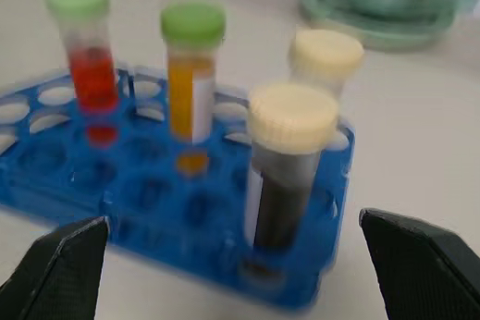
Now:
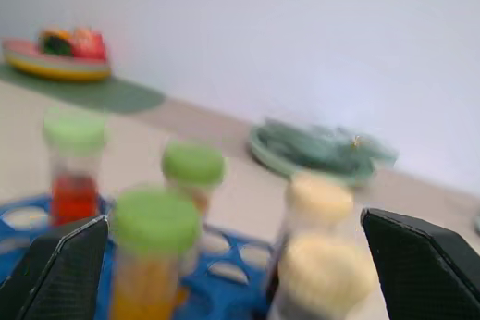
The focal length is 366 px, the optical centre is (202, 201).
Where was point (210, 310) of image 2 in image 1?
[217, 170]
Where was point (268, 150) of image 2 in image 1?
[321, 5]
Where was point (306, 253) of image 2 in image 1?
[276, 106]
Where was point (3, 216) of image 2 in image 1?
[37, 93]
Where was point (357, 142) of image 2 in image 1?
out of view
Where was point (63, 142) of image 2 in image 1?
[67, 12]
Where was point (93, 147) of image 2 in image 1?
[96, 14]
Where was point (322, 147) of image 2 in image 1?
out of view
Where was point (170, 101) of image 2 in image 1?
out of view
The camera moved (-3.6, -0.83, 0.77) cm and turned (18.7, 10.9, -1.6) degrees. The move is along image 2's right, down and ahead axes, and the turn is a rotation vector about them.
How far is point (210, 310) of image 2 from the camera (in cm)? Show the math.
Same point in image 1: (217, 170)
Lens distortion: small
Without the rotation = (217, 170) rotated by (-18.7, -10.9, 1.6) degrees = (145, 291)
Parallax in x = 145 - 210 = -65 px
Pixels from centre = 145 - 202 = -57 px
Depth = (focal length * move right - pixels from centre * move ahead) / parallax = (366 * (-3.6) - (-57) * 0.77) / (-65) = (-1317.6 - (-43.89)) / (-65) = -1273.71 / (-65) = 19.6 cm
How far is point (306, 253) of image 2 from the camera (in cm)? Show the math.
Same point in image 1: (276, 106)
Lens distortion: small
Without the rotation = (276, 106) rotated by (-18.7, -10.9, 1.6) degrees = (205, 230)
Parallax in x = 205 - 306 = -101 px
Pixels from centre = 205 - 202 = 3 px
Depth = (focal length * move right - pixels from centre * move ahead) / parallax = (366 * (-3.6) - 3 * 0.77) / (-101) = (-1317.6 - 2.31) / (-101) = -1319.91 / (-101) = 13.1 cm
